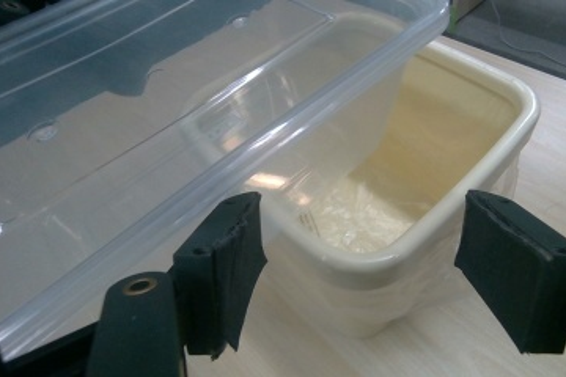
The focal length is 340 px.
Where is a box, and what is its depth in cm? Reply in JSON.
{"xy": [340, 269], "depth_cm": 13.3}
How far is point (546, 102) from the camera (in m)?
0.39
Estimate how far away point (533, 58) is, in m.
1.28
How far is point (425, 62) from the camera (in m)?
0.23
